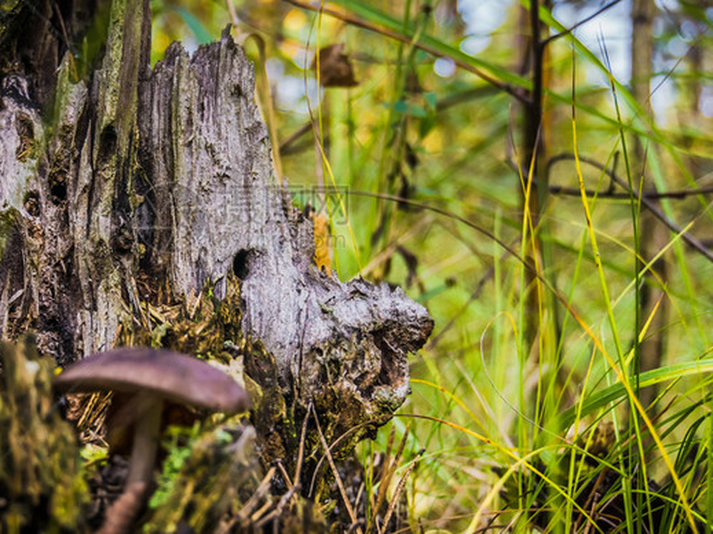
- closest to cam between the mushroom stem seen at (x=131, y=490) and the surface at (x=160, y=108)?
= mushroom stem seen at (x=131, y=490)
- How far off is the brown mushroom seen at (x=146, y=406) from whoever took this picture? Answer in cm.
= 37.3
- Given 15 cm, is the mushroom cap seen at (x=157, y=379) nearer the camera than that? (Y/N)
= N
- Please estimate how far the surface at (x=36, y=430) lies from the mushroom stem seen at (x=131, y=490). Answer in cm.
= 4.8
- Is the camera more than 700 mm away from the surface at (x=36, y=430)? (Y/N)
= N
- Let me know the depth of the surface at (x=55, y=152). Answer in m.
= 0.499
